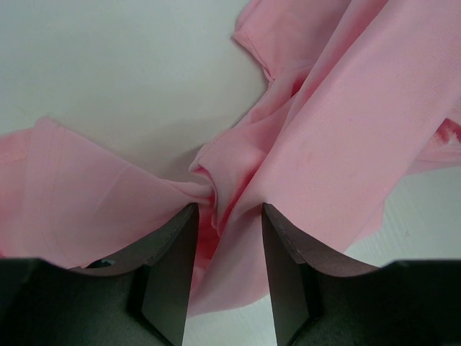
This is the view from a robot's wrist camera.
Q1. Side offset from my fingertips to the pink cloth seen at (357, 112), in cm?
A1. Close to 7.3 cm right.

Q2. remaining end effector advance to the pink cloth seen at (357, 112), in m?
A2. It's 0.050 m.

